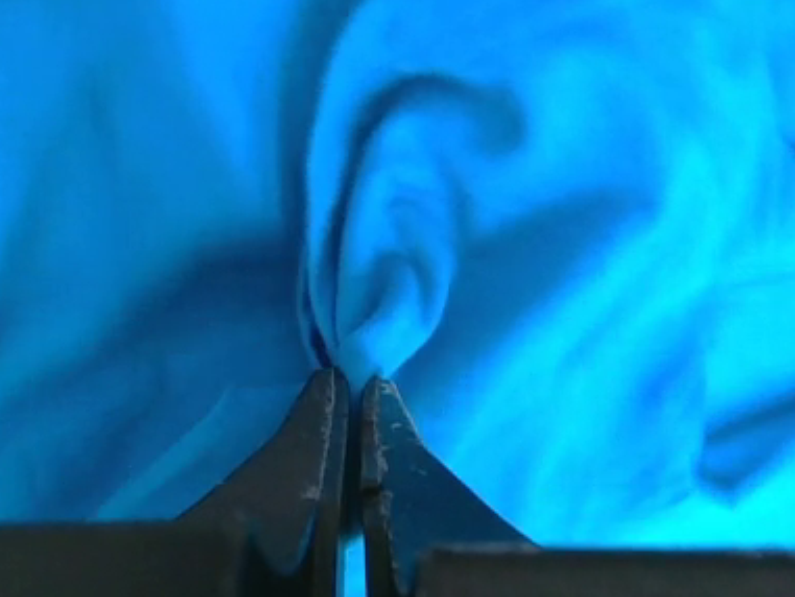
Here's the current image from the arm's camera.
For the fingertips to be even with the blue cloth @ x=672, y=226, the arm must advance six centimetres.
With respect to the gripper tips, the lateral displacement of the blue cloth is eight centimetres to the right.
